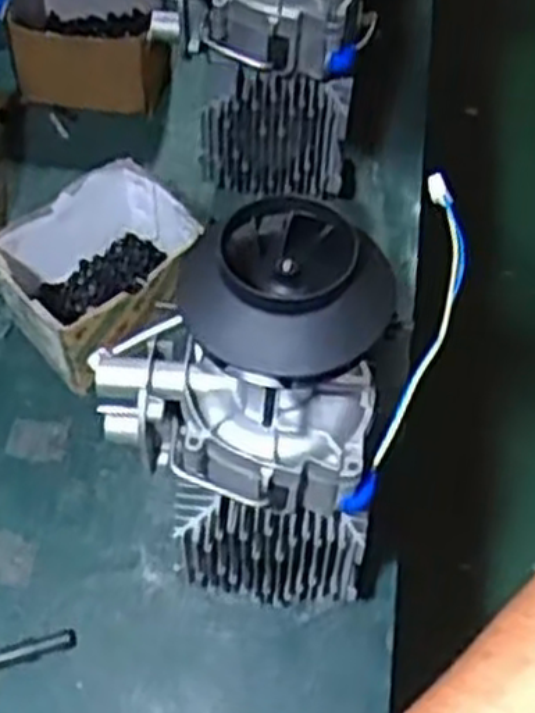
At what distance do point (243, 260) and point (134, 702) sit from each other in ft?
1.198

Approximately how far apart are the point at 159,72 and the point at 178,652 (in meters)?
0.515

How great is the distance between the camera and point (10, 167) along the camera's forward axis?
935mm

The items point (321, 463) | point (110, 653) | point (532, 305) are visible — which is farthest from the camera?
point (532, 305)

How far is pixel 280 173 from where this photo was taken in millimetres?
894

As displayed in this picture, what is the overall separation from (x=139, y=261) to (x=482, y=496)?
3.157 feet

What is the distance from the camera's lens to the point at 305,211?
0.526 metres

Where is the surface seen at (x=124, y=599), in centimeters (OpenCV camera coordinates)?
(-10.5, 17.8, 76.7)

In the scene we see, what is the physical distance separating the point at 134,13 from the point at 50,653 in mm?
607

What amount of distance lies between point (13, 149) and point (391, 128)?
14.20 inches

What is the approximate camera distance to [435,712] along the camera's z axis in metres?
0.405

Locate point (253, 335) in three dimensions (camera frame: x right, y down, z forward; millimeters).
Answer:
(-7, -10, 496)

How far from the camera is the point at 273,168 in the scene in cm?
88.9

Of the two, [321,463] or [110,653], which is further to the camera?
[110,653]

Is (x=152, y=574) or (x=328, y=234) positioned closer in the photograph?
(x=328, y=234)

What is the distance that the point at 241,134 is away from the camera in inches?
33.76

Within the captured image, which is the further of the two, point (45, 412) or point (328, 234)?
point (45, 412)

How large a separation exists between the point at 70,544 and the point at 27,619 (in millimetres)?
63

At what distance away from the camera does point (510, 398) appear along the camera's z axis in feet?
5.624

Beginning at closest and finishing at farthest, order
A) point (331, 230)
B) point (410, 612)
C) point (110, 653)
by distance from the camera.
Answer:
1. point (331, 230)
2. point (110, 653)
3. point (410, 612)

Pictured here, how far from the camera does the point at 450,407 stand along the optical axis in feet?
5.583

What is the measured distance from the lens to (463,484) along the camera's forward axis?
168.4cm

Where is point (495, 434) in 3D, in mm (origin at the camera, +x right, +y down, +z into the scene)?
(368, 126, 1701)
